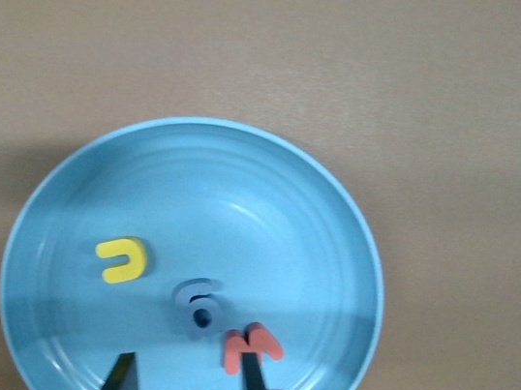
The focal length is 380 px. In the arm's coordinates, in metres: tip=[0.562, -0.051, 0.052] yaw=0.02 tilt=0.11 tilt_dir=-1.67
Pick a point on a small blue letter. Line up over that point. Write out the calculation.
Small blue letter: pixel (199, 307)
Going straight down, the gripper lands at: (194, 322)
Offset right in the picture ≈ 0.003 m
Offset up in the picture ≈ 0.009 m
Picture right, in the arm's axes = (cos(yaw), sin(yaw)) = (cos(0.02), sin(0.02)) = (1.000, 0.020)
Picture up, in the arm's axes = (-sin(yaw), cos(yaw)) = (-0.020, 1.000)
Move = offset right × picture right + offset up × picture up = 0.003 × (1.000, 0.020) + 0.009 × (-0.020, 1.000) = (0.003, 0.009) m
New position = tip + move = (0.562, -0.051) + (0.003, 0.009) = (0.565, -0.042) m
Distance to move = √(0.003² + 0.009²) = 0.009 m
Lined up before moving (within 0.02 m)? 0.009 < 0.02, so yes
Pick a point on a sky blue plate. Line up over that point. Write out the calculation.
Sky blue plate: pixel (289, 223)
Going straight down, the gripper lands at: (194, 322)
Offset right in the picture ≈ 0.052 m
Offset up in the picture ≈ 0.054 m
Picture right, in the arm's axes = (cos(yaw), sin(yaw)) = (cos(0.02), sin(0.02)) = (1.000, 0.020)
Picture up, in the arm's axes = (-sin(yaw), cos(yaw)) = (-0.020, 1.000)
Move = offset right × picture right + offset up × picture up = 0.052 × (1.000, 0.020) + 0.054 × (-0.020, 1.000) = (0.051, 0.055) m
New position = tip + move = (0.562, -0.051) + (0.051, 0.055) = (0.613, 0.004) m
Distance to move = √(0.051² + 0.055²) = 0.075 m
Lined up before moving (within 0.02 m)? 0.075 ≥ 0.02, so no
